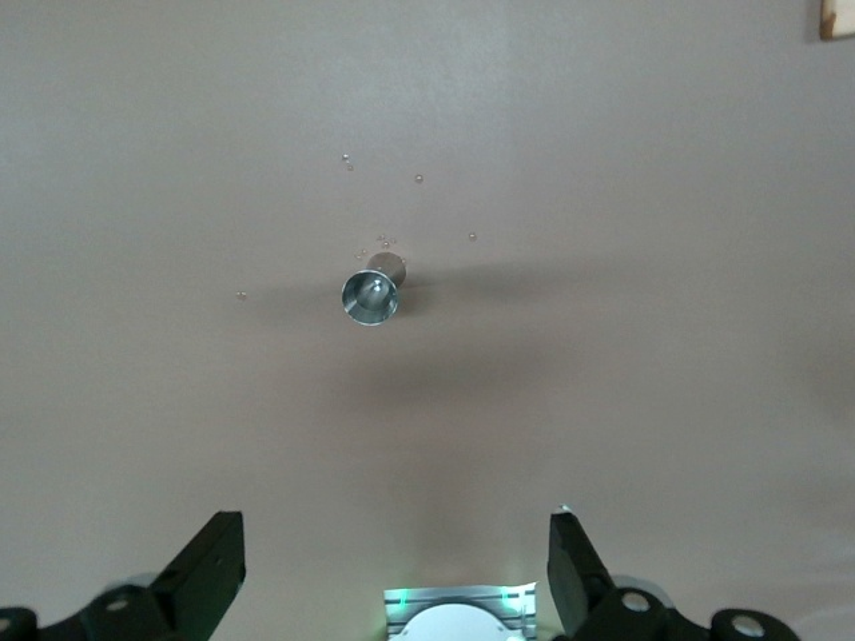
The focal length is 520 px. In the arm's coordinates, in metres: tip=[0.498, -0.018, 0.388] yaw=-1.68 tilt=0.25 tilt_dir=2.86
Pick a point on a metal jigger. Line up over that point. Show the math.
Metal jigger: pixel (369, 294)
Where the gripper would land: (438, 259)
Gap right in the image ≈ -0.056 m
Gap up in the image ≈ -0.006 m
Image right, in the arm's axes = (cos(yaw), sin(yaw)) = (cos(-1.68), sin(-1.68)) = (-0.109, -0.994)
Image up, in the arm's axes = (-sin(yaw), cos(yaw)) = (0.994, -0.109)
Move = gap right * image right + gap up * image up = -0.056 * (-0.109, -0.994) + (-0.006) * (0.994, -0.109) = (0.000, 0.056) m
Target = tip + move = (0.498, -0.018) + (0.000, 0.056) = (0.498, 0.038) m
Distance to move = sqrt(0.000^2 + 0.056^2) = 0.056 m
Already lined up (within 0.02 m)? 0.056 >= 0.02, so no
